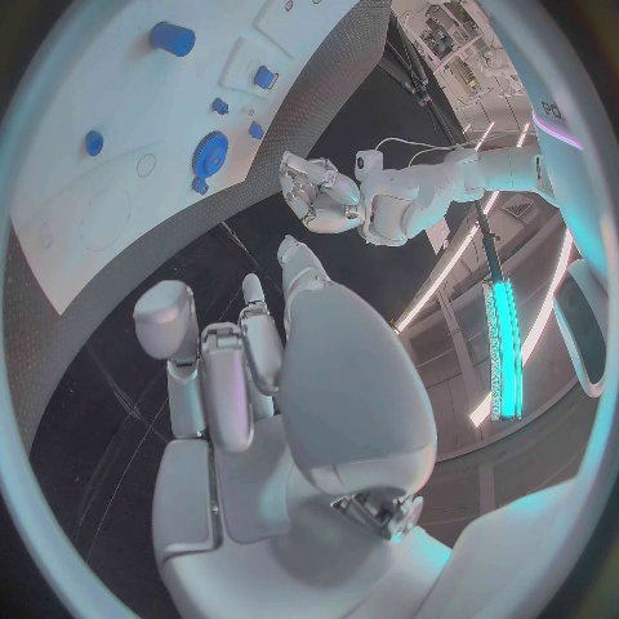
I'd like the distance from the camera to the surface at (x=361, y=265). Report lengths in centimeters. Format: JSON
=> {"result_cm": 106.7}
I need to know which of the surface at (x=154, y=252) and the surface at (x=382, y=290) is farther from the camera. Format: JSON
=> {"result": "surface at (x=382, y=290)"}
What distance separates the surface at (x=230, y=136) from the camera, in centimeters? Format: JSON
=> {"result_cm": 20.5}
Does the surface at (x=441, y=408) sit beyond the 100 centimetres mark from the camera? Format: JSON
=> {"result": true}
